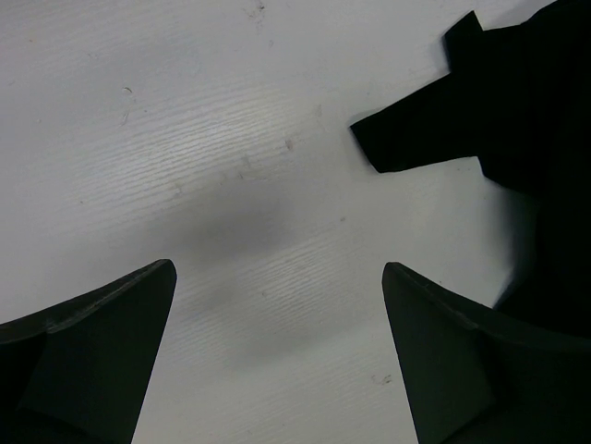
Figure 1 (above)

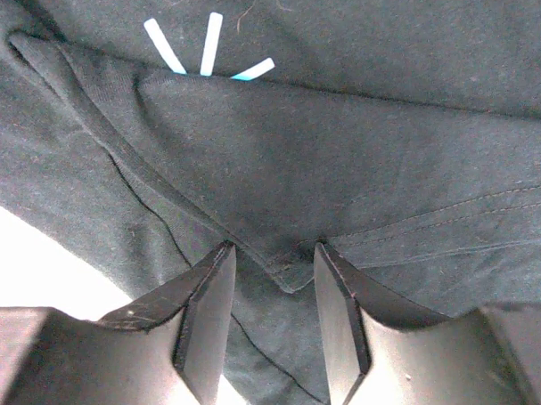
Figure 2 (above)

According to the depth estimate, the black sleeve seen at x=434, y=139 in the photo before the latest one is 9.8 inches from the camera.
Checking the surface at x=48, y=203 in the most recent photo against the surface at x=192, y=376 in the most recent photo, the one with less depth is the surface at x=192, y=376 in the most recent photo.
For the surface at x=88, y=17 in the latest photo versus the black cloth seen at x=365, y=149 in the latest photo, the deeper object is the black cloth seen at x=365, y=149 in the latest photo.
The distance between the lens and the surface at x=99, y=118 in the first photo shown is 8.4 inches.
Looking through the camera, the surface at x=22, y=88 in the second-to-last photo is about 8.0 inches away.
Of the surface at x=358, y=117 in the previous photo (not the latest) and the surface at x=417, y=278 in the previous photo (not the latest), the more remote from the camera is the surface at x=358, y=117 in the previous photo (not the latest).
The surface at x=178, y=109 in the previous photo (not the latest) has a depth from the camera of 8.7 inches.
